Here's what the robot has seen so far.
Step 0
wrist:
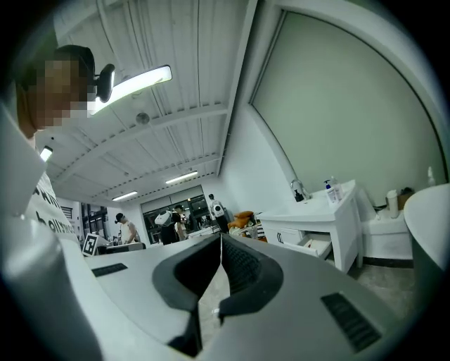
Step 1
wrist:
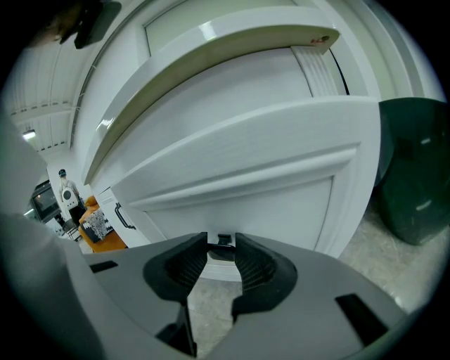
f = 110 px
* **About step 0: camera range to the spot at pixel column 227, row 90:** 1.55 m
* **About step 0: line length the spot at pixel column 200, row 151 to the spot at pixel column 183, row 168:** 0.83 m
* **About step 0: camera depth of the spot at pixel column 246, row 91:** 1.40 m
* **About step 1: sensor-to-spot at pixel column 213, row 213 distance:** 0.11 m
